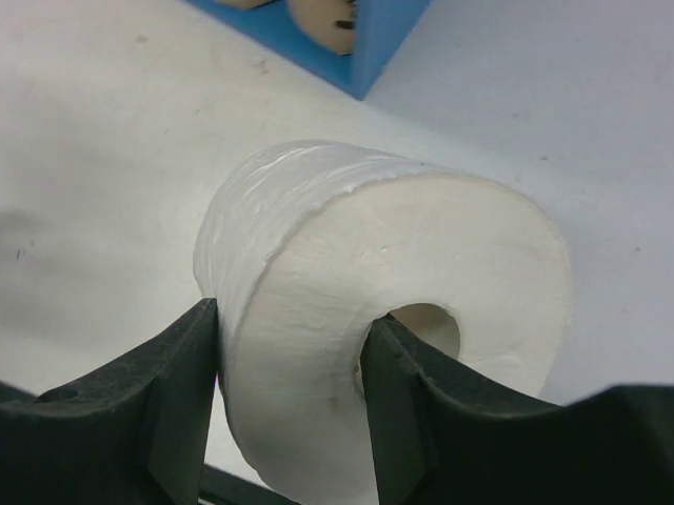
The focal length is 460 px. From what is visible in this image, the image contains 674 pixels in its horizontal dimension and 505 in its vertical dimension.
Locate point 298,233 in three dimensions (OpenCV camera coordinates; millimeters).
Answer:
(-10, -5, 117)

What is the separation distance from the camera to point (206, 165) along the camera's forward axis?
41.0cm

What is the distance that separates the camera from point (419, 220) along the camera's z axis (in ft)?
0.419

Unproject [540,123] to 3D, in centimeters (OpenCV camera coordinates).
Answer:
(17.9, -11.4, 41.8)

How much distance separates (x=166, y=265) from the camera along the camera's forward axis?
0.393m

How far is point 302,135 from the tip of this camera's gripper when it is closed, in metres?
0.295

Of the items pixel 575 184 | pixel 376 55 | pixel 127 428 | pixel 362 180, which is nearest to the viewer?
pixel 127 428

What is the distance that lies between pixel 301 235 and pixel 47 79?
0.446 m

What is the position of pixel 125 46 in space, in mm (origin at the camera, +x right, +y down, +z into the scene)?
(-208, -203, 431)

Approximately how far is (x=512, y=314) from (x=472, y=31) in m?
0.370

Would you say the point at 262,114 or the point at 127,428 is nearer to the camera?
the point at 127,428

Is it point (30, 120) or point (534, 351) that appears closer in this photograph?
point (534, 351)

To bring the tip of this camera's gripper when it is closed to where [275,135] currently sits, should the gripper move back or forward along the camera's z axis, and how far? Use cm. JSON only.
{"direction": "forward", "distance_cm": 26.7}

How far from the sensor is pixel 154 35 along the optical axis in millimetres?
433

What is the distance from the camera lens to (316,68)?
1.360 feet

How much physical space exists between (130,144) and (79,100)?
0.073m

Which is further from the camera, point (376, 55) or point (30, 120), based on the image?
point (30, 120)

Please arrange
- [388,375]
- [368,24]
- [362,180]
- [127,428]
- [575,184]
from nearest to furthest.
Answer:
[127,428] → [388,375] → [362,180] → [368,24] → [575,184]

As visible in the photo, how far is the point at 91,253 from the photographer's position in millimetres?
394

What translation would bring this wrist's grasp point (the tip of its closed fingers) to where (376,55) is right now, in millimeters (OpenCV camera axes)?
(47, -178, 225)

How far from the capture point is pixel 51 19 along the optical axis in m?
0.437

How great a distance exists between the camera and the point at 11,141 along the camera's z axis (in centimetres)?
41.3

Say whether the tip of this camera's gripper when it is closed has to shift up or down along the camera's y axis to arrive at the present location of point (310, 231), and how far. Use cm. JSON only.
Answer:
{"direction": "up", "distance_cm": 2.3}

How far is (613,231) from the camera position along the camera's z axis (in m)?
0.401

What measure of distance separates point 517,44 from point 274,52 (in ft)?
0.737

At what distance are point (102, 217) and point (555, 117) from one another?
416 millimetres
